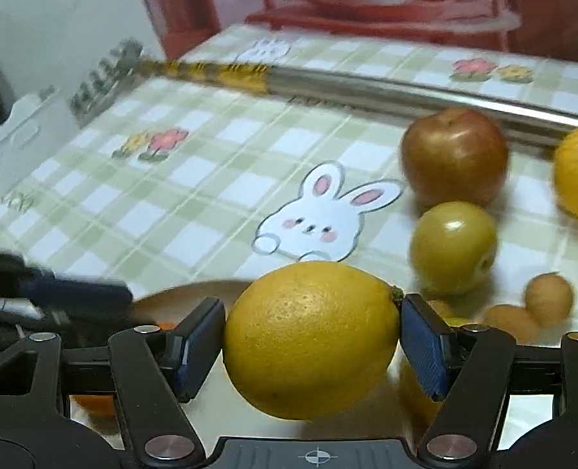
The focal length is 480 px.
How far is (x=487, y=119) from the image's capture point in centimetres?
25.3

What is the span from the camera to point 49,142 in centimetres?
116.0

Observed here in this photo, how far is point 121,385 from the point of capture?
0.076 metres

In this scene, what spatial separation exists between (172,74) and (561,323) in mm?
507

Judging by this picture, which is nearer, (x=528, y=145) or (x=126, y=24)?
(x=528, y=145)

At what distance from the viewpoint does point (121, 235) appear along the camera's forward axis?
1.184ft

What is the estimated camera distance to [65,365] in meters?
0.085

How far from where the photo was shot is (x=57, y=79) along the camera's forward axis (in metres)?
1.373

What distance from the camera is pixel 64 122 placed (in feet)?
3.915

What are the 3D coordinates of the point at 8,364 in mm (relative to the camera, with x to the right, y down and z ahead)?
(-53, 25, 78)

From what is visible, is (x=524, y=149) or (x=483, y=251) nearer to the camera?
(x=483, y=251)

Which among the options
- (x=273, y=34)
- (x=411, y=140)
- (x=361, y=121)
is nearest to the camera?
(x=411, y=140)

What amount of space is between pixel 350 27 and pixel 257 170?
453 mm

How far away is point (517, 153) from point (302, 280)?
24.1 cm

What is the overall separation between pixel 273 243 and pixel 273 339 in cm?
18.9

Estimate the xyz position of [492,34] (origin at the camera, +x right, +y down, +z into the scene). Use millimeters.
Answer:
(285, -278, 589)

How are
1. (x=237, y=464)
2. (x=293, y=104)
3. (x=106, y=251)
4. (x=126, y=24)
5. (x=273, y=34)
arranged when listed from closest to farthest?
1. (x=237, y=464)
2. (x=106, y=251)
3. (x=293, y=104)
4. (x=273, y=34)
5. (x=126, y=24)

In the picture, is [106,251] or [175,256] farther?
[106,251]

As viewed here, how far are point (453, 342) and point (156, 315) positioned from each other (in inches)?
7.79

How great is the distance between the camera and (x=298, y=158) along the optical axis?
36.9cm

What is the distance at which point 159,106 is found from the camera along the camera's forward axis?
515 millimetres

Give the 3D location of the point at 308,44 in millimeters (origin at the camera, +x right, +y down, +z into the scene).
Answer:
(22, -224, 539)

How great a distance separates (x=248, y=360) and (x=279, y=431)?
0.101 m
